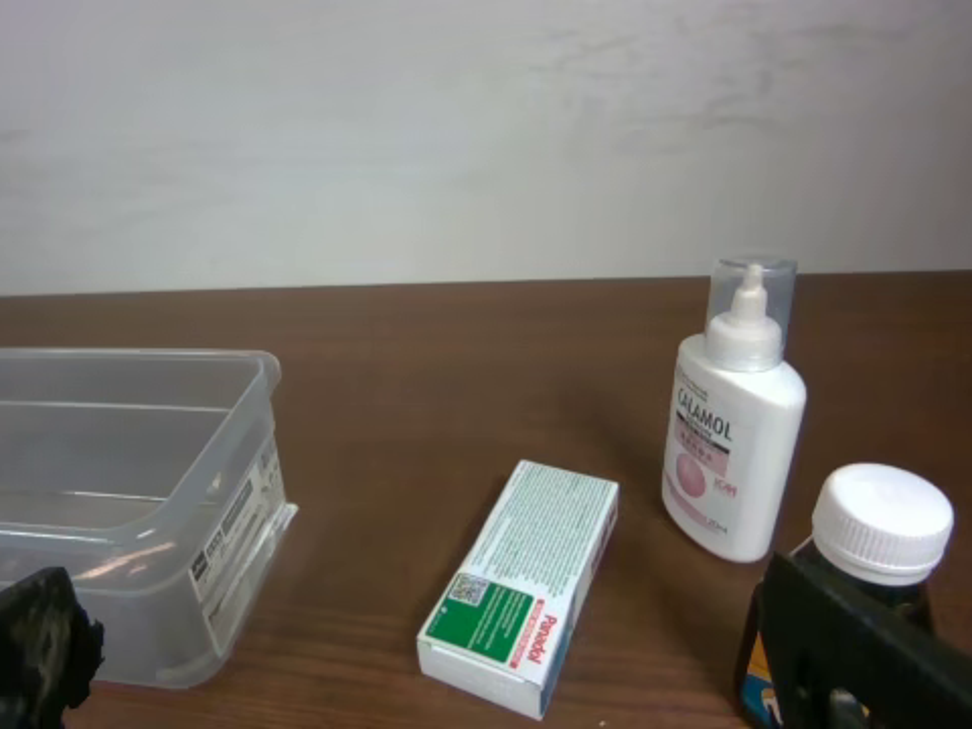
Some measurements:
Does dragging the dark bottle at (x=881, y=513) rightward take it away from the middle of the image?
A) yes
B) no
A
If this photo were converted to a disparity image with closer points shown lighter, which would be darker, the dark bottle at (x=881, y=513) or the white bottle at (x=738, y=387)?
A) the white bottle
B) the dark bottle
A
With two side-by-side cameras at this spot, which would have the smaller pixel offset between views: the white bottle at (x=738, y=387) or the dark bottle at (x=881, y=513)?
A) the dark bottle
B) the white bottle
B
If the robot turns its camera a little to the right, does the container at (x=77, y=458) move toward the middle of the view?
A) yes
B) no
B
